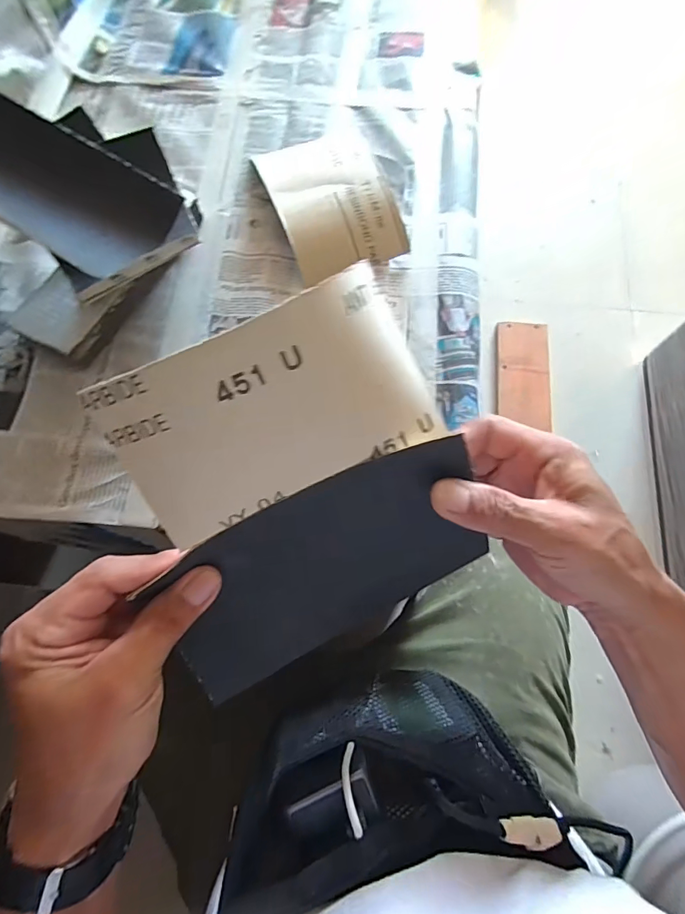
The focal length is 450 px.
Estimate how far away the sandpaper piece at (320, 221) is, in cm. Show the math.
Edge pixels: (320, 137), (375, 264)
Physical span ≈ 13.0 cm
Apparent span = sqrt((375 - 320)^2 + (264 - 137)^2) = 138 px
Distance from the camera = focal length * physical span / apparent span = 450 * 13.0 / 138 = 42.4 cm
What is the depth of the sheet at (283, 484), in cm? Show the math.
Edge pixels: (129, 601), (446, 427)
Physical span ≈ 19.7 cm
Apparent span = sqrt((446 - 129)^2 + (601 - 427)^2) = 362 px
Distance from the camera = focal length * physical span / apparent span = 450 * 19.7 / 362 = 24.5 cm
